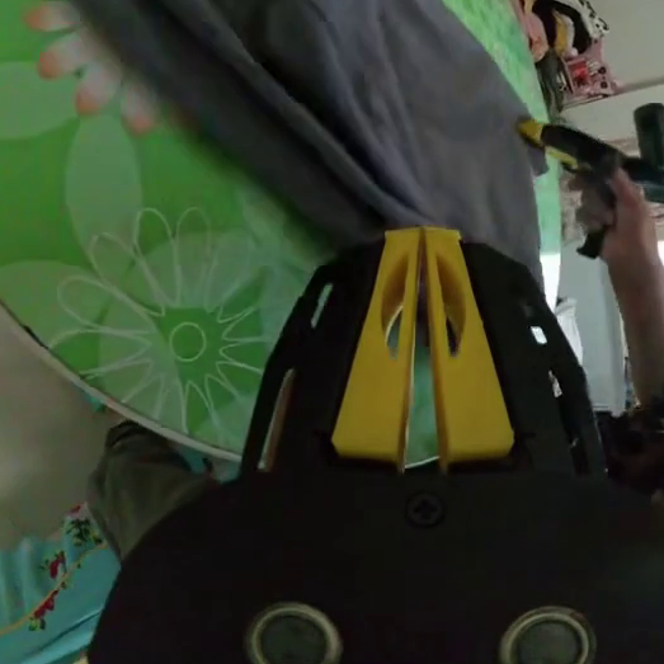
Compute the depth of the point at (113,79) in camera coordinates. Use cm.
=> 11.0 centimeters.
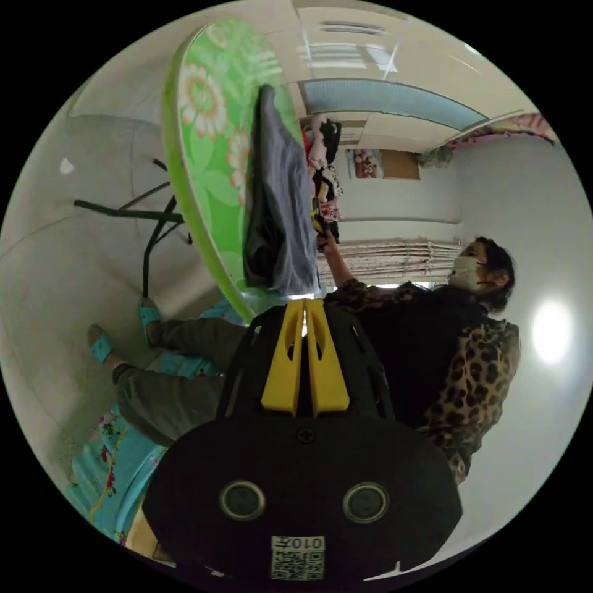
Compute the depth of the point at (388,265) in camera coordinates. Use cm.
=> 212.0 centimeters.
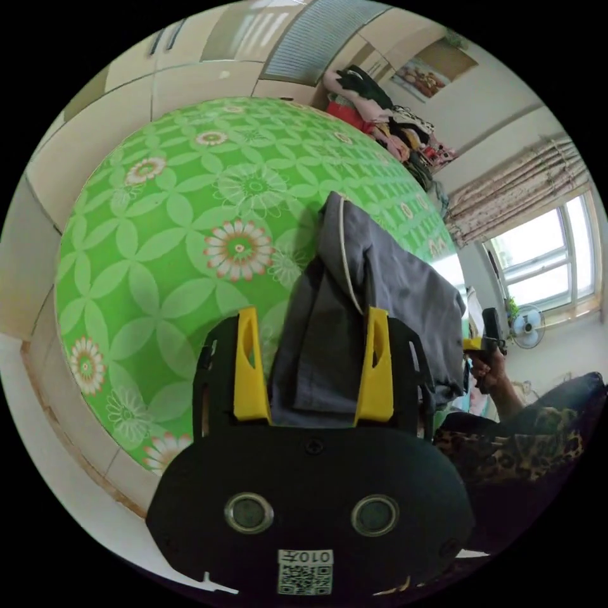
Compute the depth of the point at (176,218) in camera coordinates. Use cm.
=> 16.7 centimeters.
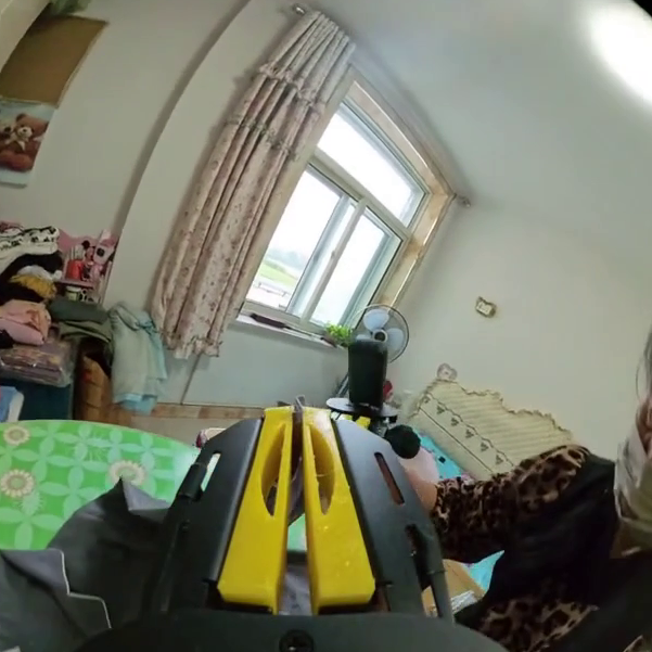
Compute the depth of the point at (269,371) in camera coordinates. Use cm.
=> 249.4 centimeters.
